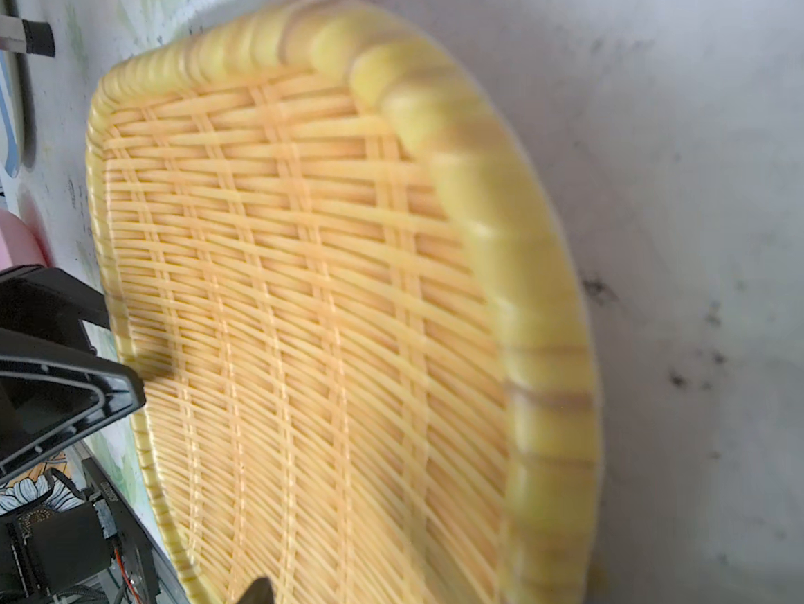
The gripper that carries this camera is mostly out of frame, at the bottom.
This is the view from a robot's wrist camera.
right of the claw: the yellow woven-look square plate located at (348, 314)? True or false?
false
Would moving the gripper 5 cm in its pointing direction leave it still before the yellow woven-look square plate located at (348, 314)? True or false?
false
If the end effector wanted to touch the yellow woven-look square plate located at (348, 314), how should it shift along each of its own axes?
left 1.2 cm, up 4.6 cm, forward 3.0 cm
